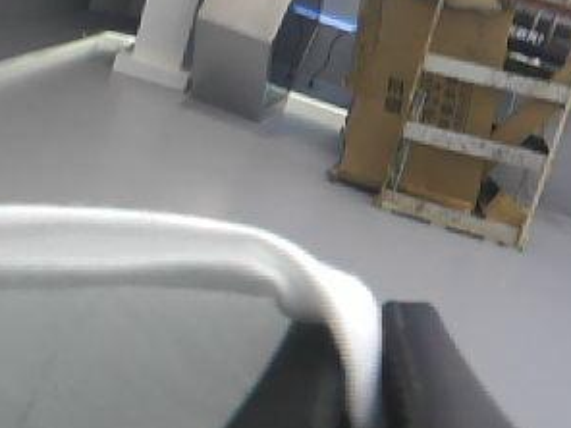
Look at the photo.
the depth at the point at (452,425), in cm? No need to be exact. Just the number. 9
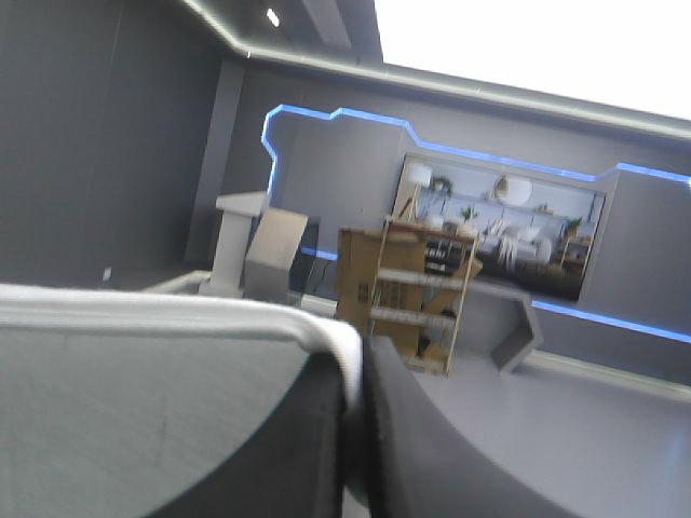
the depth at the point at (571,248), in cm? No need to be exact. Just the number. 512
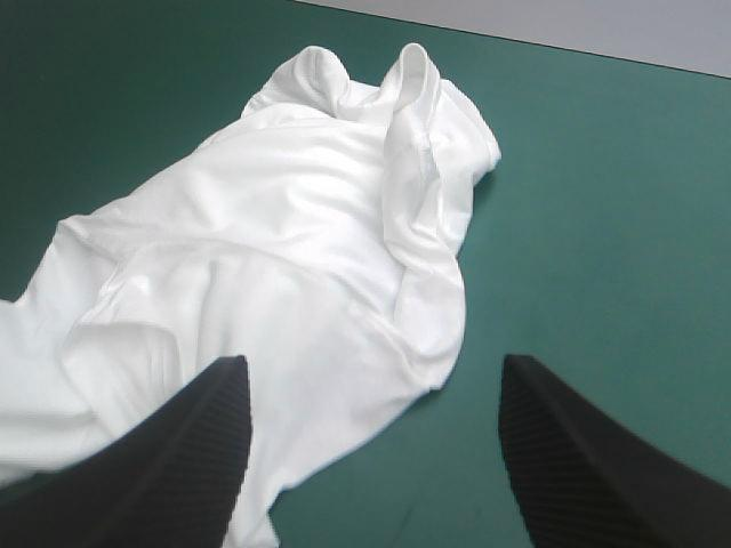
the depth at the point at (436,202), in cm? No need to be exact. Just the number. 38
